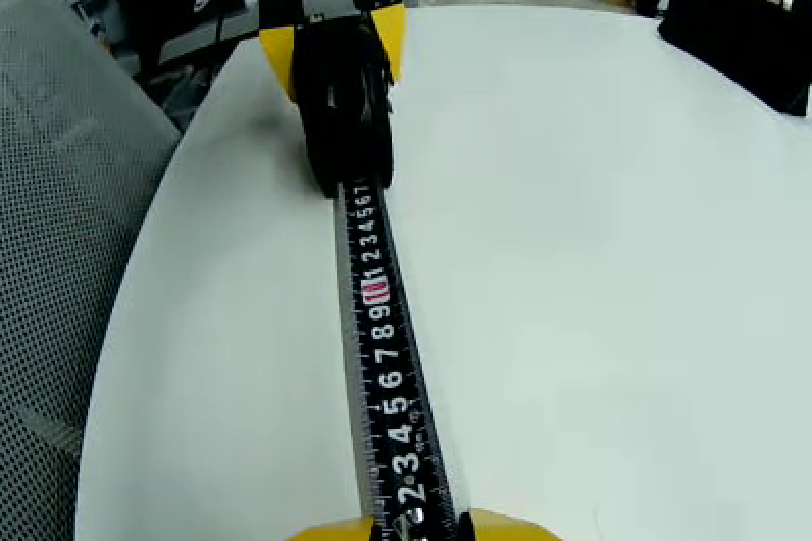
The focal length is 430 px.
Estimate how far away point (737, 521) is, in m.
0.110
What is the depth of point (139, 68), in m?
0.829
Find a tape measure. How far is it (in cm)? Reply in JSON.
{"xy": [407, 490], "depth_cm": 12.5}
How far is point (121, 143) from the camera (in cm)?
24.9
